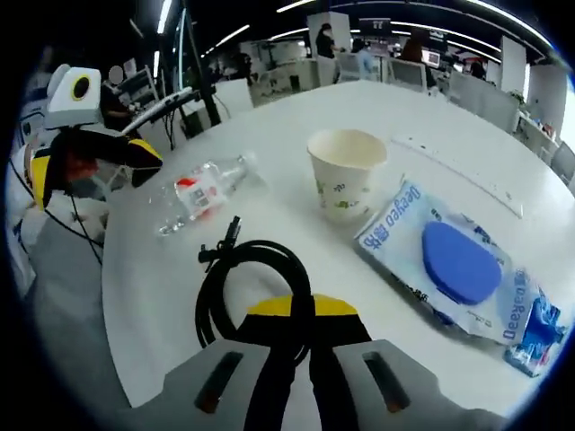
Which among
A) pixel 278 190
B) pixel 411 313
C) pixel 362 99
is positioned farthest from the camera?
pixel 362 99

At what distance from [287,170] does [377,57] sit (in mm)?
3403

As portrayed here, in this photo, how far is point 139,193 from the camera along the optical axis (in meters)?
0.319

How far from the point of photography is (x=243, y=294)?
157mm

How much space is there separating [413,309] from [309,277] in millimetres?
99

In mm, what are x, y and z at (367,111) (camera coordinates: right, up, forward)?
(179, 252, 424)

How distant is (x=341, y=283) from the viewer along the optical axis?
0.504ft

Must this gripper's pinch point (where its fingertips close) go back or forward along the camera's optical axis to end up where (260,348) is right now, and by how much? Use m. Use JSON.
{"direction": "back", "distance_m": 0.072}

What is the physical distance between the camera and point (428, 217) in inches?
6.65

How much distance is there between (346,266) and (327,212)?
5.9 cm

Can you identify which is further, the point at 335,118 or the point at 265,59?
the point at 265,59

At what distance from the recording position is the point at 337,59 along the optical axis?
2.125 m

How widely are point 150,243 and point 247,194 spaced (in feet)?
0.549

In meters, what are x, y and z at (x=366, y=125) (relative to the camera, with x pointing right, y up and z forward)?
(0.145, 0.180, 0.364)

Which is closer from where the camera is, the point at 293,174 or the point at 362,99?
the point at 293,174

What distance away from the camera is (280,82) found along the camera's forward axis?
396.0 cm

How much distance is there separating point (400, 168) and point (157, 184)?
1.509 ft

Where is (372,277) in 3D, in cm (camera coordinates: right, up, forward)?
(6.5, -6.0, 15.2)

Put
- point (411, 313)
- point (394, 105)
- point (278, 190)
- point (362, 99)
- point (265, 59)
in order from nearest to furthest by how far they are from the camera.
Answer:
point (411, 313), point (278, 190), point (394, 105), point (362, 99), point (265, 59)

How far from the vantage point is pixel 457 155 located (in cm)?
25.9

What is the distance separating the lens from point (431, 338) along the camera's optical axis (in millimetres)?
99

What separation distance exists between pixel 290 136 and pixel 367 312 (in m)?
0.332

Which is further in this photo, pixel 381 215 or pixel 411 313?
pixel 381 215

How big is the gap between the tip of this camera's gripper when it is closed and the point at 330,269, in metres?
0.040

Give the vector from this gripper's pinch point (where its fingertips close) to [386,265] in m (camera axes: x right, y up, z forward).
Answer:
(0.064, 0.007, 0.017)

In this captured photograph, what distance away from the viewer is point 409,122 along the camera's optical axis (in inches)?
14.38

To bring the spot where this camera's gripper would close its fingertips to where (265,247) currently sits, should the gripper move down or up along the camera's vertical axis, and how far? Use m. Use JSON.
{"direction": "up", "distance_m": 0.025}
